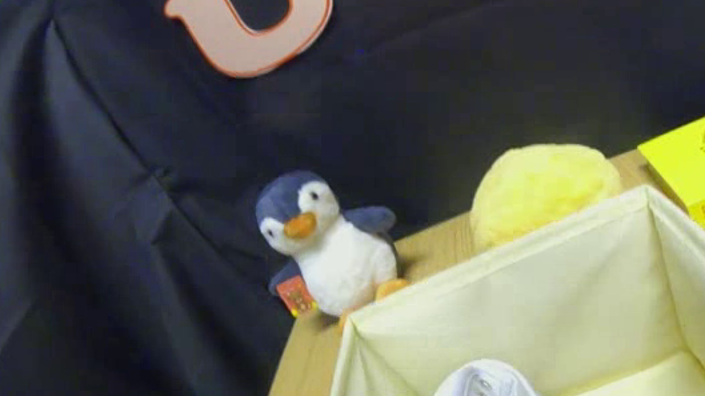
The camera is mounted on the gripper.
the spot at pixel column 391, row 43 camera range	674 millimeters
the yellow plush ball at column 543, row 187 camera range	373 millimeters
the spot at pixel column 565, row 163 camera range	383 millimeters
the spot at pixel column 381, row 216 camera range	519 millimeters
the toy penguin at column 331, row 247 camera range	514 millimeters
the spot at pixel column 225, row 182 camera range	899 millimeters
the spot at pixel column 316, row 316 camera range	650 millimeters
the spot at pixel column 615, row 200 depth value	190 millimeters
